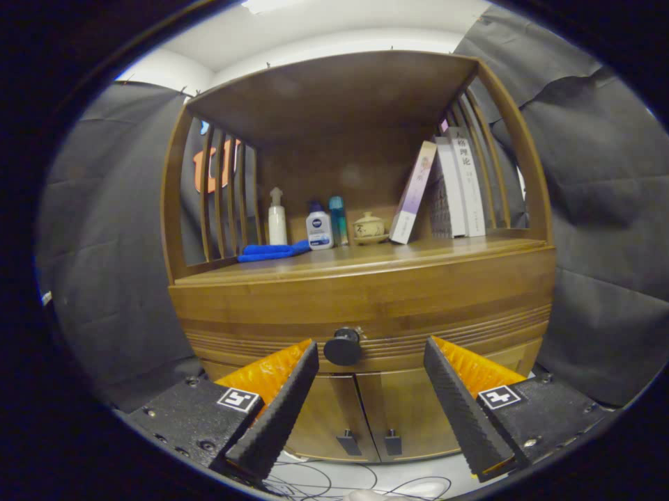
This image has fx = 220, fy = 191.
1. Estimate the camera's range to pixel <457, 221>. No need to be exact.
0.38 metres
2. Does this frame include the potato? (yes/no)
no
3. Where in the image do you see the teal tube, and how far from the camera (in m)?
<338, 219>, 0.56 metres
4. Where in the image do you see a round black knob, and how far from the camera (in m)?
<343, 346>, 0.20 metres
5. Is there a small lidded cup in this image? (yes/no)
yes
